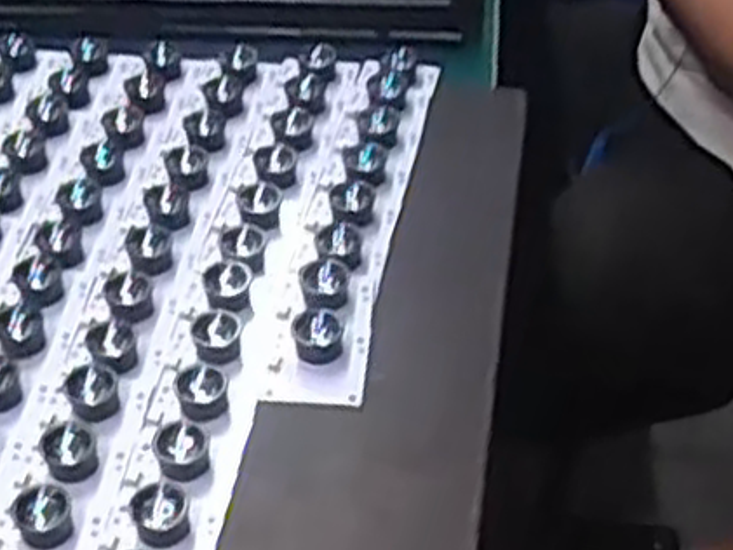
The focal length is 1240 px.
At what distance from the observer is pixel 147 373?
1.741 ft

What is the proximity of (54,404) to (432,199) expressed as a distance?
229 mm

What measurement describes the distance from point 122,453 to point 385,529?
11.1cm

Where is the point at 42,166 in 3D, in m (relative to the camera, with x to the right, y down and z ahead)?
(-0.170, -0.057, 0.648)

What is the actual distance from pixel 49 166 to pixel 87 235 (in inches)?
2.45

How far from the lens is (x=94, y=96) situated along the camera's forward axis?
2.295ft

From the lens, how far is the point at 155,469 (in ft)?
1.575

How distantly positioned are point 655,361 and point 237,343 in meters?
0.500

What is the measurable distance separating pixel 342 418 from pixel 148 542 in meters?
0.105

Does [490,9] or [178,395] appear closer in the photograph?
[178,395]

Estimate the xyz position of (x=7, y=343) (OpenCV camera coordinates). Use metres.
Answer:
(-0.156, 0.030, 0.529)

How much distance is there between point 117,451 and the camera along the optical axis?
49.6 centimetres

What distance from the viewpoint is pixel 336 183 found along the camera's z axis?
24.40 inches

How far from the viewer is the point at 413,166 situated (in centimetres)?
65.4

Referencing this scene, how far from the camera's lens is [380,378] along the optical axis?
54.0 cm

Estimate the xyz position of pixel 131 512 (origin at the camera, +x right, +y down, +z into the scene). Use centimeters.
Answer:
(-8.9, 9.0, 45.9)

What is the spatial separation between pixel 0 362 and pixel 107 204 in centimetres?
13.2

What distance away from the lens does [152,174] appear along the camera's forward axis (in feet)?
2.076

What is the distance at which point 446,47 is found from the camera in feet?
2.400
